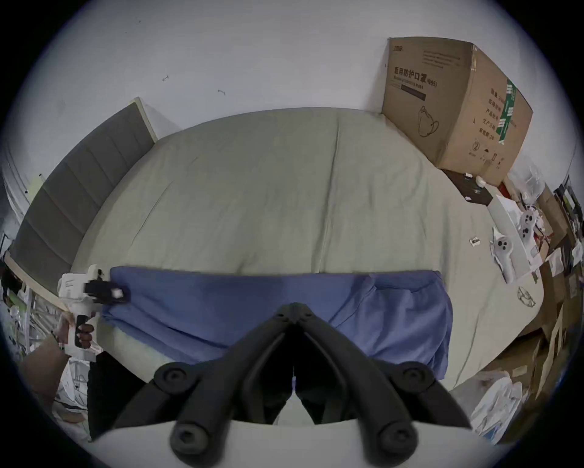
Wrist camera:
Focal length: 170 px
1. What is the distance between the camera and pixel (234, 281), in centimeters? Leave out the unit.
26.4
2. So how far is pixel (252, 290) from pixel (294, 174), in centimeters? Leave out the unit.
29.6
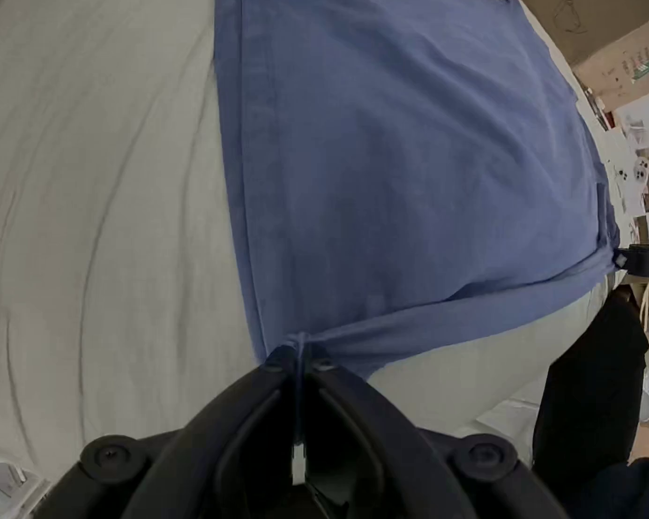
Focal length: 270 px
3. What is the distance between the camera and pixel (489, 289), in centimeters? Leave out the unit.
16.5
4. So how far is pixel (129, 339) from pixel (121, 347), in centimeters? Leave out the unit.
0.7
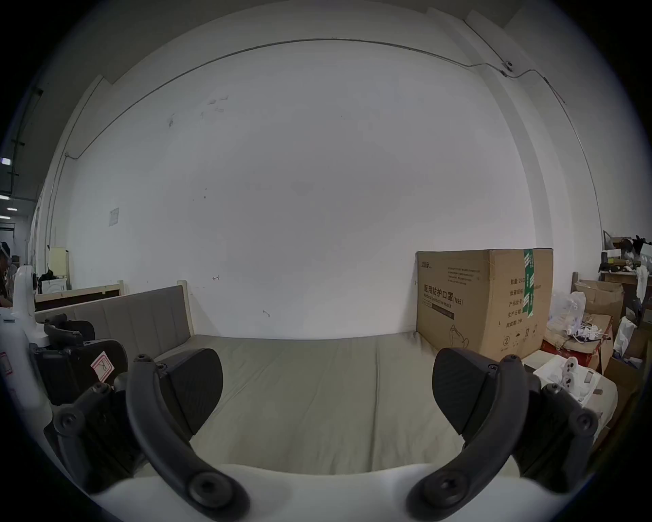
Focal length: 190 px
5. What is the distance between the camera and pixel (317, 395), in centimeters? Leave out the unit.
57.4
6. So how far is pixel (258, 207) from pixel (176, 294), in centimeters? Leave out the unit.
78.5
